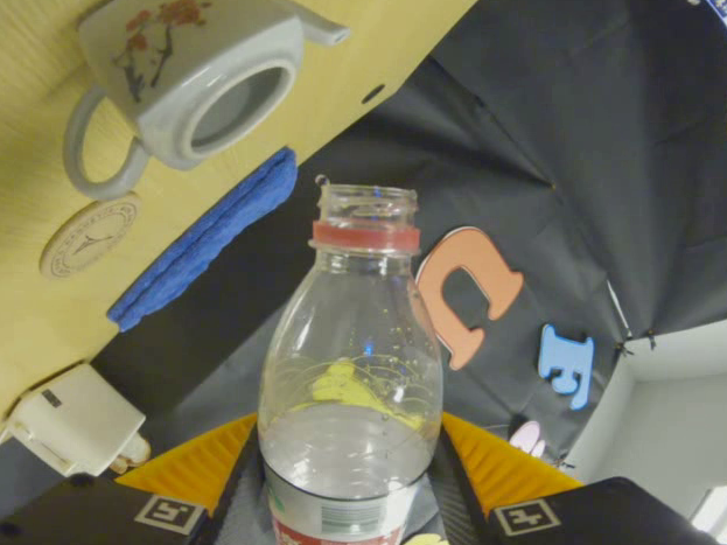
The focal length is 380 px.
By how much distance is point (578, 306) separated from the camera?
1.041m

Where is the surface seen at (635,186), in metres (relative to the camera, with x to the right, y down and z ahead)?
(0.783, -0.266, 0.845)

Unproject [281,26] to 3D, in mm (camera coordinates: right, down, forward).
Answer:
(-28, -98, 104)

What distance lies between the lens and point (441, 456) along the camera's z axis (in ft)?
0.365

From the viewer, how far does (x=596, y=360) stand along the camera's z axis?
3.662 feet

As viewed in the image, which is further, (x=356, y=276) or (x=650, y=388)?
(x=650, y=388)

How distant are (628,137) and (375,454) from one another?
1.099m

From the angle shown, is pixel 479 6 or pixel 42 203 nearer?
pixel 42 203

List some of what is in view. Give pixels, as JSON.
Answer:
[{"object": "water bottle", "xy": [350, 384]}]

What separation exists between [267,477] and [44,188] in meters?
0.236

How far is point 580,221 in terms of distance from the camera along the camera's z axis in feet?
3.134

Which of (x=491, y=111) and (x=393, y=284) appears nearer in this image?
(x=393, y=284)

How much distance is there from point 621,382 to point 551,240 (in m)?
1.904

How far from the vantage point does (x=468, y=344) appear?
0.838 m

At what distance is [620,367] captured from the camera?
4.013ft

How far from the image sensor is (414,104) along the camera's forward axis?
0.786 m

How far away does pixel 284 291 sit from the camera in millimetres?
644

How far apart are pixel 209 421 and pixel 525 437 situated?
85.7 cm
